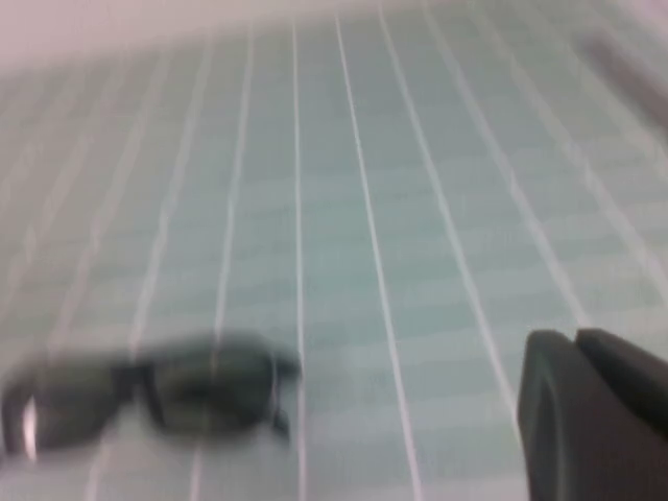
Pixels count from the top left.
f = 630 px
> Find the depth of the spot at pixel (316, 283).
15.4in
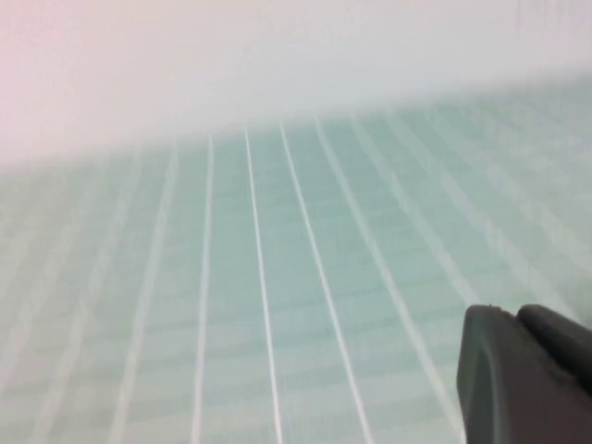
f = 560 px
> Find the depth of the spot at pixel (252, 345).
15.5in
